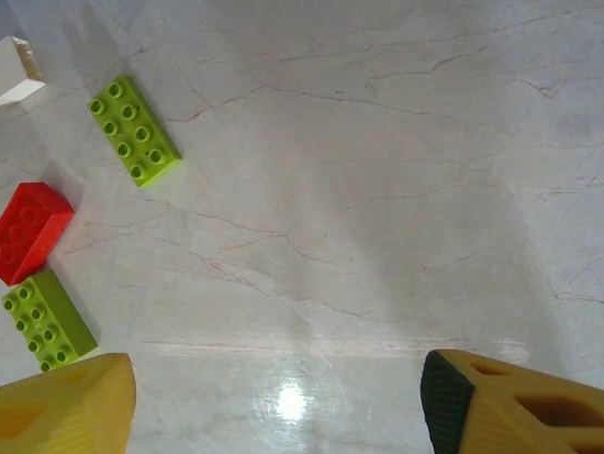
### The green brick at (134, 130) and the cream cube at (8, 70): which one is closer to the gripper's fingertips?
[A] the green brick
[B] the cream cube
A

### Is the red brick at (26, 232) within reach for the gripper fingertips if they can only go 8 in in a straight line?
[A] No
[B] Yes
A

